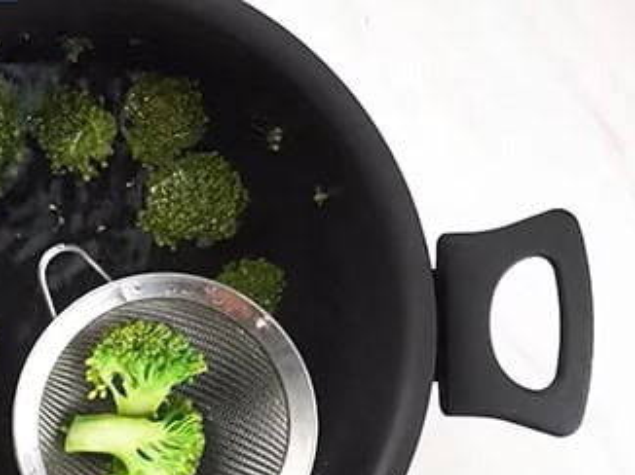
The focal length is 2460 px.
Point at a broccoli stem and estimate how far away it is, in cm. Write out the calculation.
Pixel: (112, 435)
Opposite edges: (65, 438), (164, 433)
Apparent size = sqrt((164 - 65)^2 + (438 - 433)^2) = 99 px
True size ≈ 3.2 cm
Depth = focal length * true size / apparent size = 2460 * 3.2 / 99 = 79.5 cm
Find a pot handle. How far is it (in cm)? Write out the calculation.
Pixel: (474, 329)
Opposite edges: (511, 224), (517, 423)
Apparent size = sqrt((517 - 511)^2 + (423 - 224)^2) = 199 px
True size ≈ 6.3 cm
Depth = focal length * true size / apparent size = 2460 * 6.3 / 199 = 77.9 cm
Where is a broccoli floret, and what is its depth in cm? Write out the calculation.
Pixel: (143, 450)
Opposite edges: (65, 448), (201, 450)
Apparent size = sqrt((201 - 65)^2 + (450 - 448)^2) = 136 px
True size ≈ 4.4 cm
Depth = focal length * true size / apparent size = 2460 * 4.4 / 136 = 79.6 cm
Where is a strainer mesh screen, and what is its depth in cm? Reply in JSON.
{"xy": [226, 421], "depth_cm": 82.5}
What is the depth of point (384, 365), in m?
0.804
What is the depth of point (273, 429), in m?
0.816
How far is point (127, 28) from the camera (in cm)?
83.8
